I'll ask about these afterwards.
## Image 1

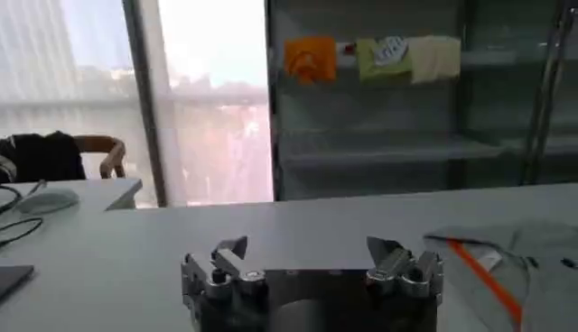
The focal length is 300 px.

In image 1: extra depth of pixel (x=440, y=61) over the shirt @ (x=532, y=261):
70.4 cm
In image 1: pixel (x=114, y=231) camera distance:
51.6 cm
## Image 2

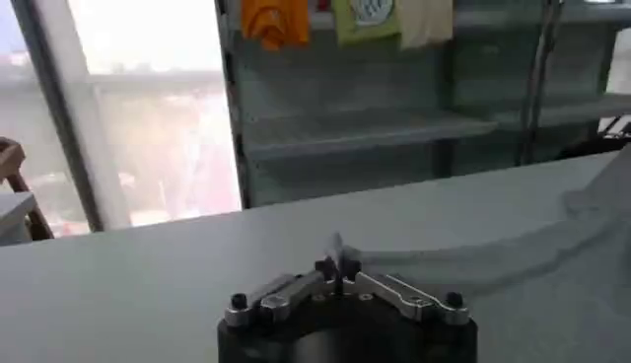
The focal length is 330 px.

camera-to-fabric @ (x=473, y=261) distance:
32.0 cm
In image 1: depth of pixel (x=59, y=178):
144.8 cm
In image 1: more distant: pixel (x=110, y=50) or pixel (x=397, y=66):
pixel (x=110, y=50)
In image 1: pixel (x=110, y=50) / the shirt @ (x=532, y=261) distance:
192.9 cm
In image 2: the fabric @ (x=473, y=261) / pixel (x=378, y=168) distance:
121.0 cm
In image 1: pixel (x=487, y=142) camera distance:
129.0 cm
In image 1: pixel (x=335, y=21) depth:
139.5 cm
